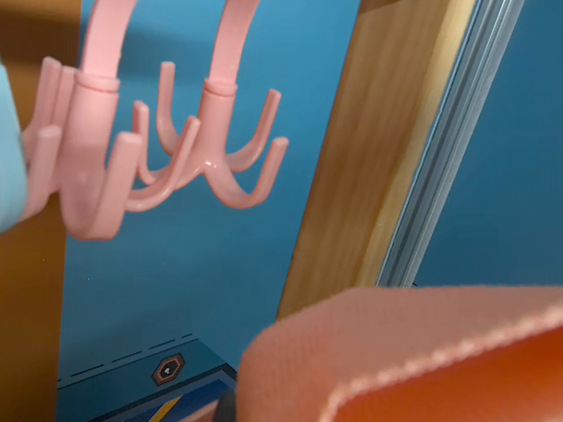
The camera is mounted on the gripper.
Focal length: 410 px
(1) From this vantage point, how far off is pixel x=201, y=371 (centimetres)?
Solution: around 57.8 cm
(2) From this vantage point, how far off is pixel x=552, y=103 (centimetres)?
Solution: around 61.4 cm
(3) From this vantage point, how far off is pixel x=222, y=408 (centimetres)?
Solution: around 8.8 cm
(4) From this vantage point, how far off is pixel x=513, y=9 (centimetres)?
Solution: around 61.9 cm
